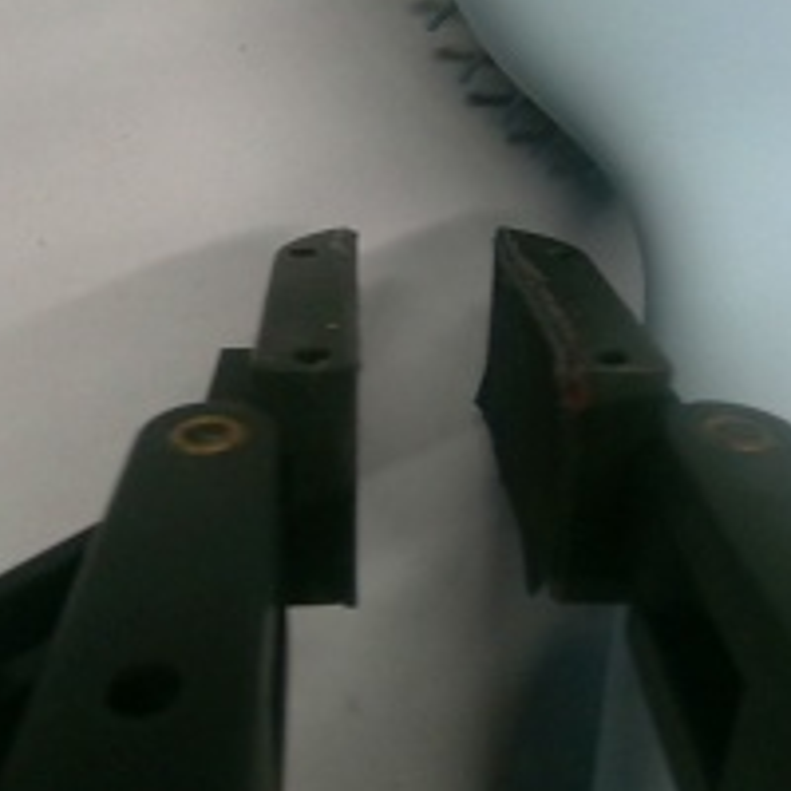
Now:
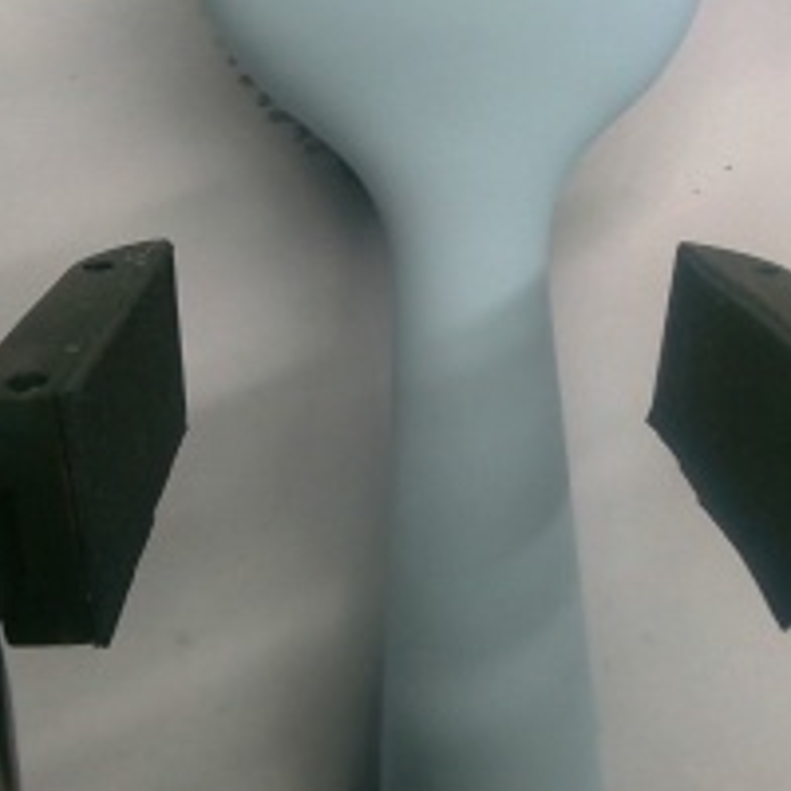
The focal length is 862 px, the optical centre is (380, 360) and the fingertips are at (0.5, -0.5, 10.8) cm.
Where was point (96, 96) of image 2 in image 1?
[272, 69]
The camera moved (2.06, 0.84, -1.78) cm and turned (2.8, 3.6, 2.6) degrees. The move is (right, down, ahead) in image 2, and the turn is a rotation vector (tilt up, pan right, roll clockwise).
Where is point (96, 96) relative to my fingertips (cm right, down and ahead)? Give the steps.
In image 1: (272, 69)
Lens distortion: small
Without the rotation = (272, 69) rotated by (-2.8, -3.6, -2.6) degrees = (206, 119)
Shift in x = 206 - 96 = 110 px
Pixels from centre = 206 - 380 = -174 px
Depth = (focal length × move right - pixels from centre × move ahead) / shift = (862 × 2.06 - (-174) × (-1.78)) / 110 = (1775.72 - 309.72) / 110 = 1466 / 110 = 13.3 cm
Right of the camera = (x - centre x) × depth / focal length = (96 - 380) × 13.3 / 862 = -4.4 cm
Down from the camera = (y - centre y) × depth / focal length = (96 - 360) × 13.3 / 862 = -4.1 cm
Offset = (right, down, depth) - fingertips = (-4.4, -4.1, 13.3) - (0.5, -0.5, 10.8) = (-4.9, -3.6, 2.5) cm
Between the fingers? no
